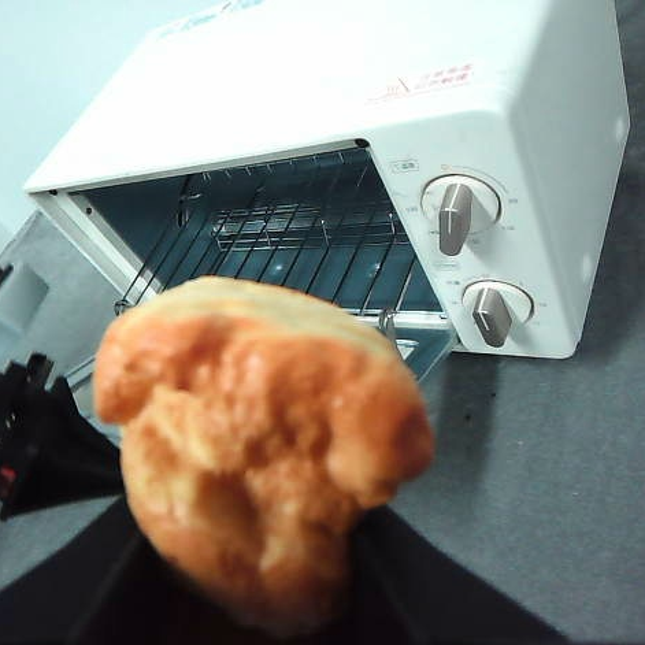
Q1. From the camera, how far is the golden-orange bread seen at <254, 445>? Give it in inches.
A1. Approximately 3.2 in.

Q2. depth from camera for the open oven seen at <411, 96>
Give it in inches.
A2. Approximately 11.0 in.

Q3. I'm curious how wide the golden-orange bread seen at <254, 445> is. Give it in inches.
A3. Approximately 1.7 in.

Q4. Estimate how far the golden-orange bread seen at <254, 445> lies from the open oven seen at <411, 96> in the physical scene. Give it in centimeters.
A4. Approximately 24.4 cm.

